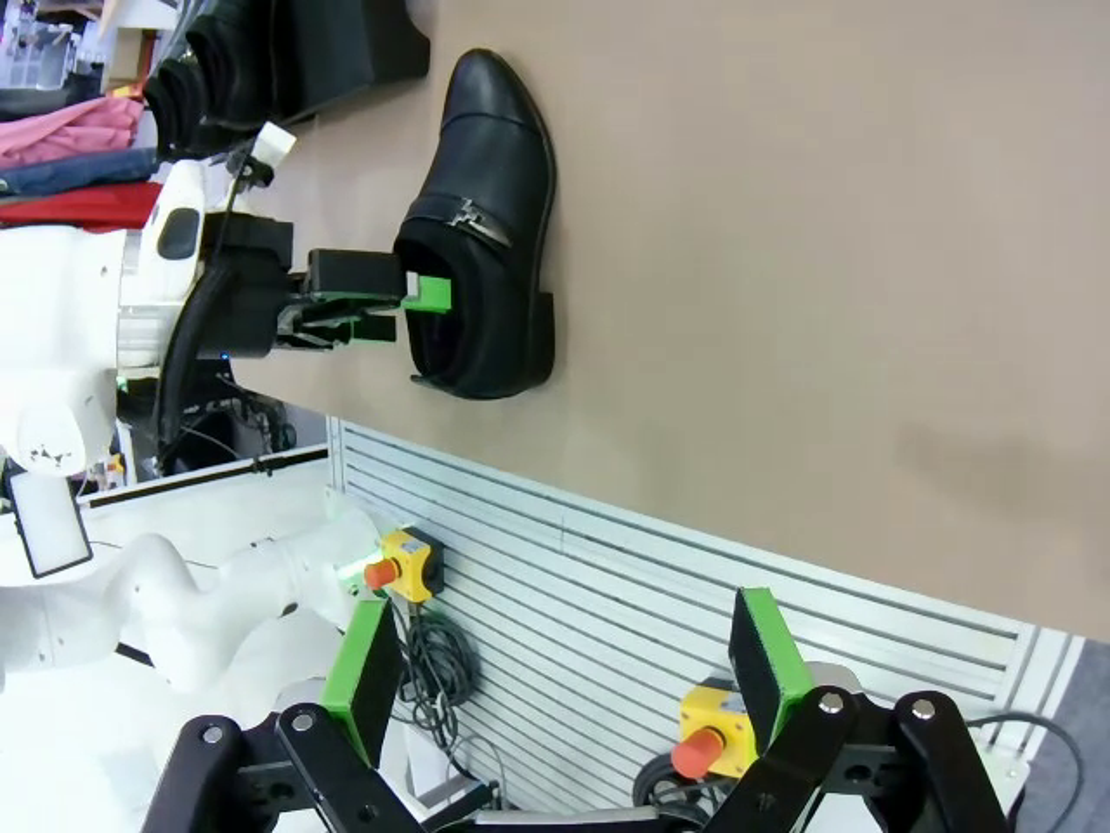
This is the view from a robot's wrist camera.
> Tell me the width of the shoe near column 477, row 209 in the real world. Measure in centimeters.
Around 10 cm across.
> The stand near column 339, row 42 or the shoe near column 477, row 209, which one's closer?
The shoe is closest.
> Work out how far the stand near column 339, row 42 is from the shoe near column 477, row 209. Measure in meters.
Estimated: 0.26 m.
